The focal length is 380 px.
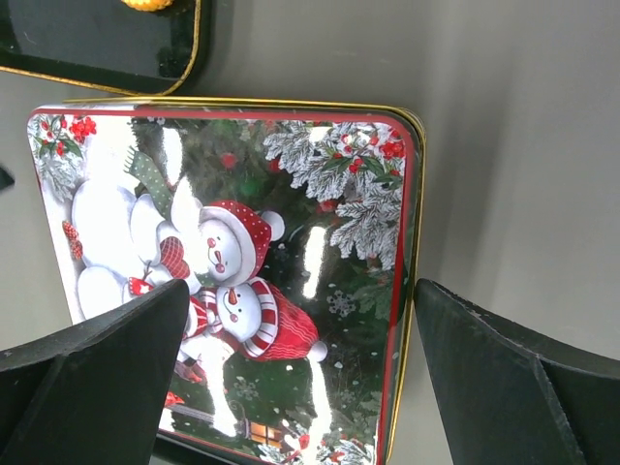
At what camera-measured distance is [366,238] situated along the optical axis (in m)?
0.129

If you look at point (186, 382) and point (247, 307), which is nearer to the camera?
point (247, 307)

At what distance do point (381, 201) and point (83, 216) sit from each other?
5.22 inches

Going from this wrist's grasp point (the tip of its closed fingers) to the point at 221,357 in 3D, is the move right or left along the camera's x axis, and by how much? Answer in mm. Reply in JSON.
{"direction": "left", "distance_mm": 35}

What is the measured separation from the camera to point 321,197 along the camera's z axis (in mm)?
129

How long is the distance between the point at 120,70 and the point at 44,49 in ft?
0.193

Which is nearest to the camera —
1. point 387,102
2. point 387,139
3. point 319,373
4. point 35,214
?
point 387,139

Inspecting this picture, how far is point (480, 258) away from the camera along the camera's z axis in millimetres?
182

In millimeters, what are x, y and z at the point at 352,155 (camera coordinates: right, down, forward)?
(14, -26, 122)

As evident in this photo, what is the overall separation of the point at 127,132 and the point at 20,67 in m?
0.155

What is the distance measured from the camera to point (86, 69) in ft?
0.736

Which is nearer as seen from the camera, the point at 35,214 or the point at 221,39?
the point at 221,39

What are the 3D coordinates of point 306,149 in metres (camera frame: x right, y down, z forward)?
(-0.001, -0.028, 0.126)

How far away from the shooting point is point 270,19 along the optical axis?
0.182 meters

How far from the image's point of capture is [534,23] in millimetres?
149

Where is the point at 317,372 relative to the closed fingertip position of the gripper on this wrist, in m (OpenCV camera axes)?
(0.007, 0.034, 0.002)

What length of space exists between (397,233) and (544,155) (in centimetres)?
8.6

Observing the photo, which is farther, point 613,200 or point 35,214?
point 35,214

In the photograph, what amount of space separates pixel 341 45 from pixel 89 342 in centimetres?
15.8

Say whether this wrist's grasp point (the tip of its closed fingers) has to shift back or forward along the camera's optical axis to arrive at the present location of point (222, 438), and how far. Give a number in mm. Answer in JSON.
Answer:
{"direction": "forward", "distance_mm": 33}

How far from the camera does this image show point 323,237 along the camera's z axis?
0.439ft

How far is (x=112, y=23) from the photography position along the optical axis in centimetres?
21.0

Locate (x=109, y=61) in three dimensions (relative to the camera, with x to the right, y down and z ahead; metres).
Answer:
(-0.116, -0.101, 0.218)

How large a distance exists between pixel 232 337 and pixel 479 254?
12.1cm

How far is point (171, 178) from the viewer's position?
0.483ft

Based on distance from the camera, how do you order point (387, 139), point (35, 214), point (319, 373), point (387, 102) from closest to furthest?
point (387, 139) → point (319, 373) → point (387, 102) → point (35, 214)

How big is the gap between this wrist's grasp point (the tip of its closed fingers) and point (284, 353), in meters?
0.028
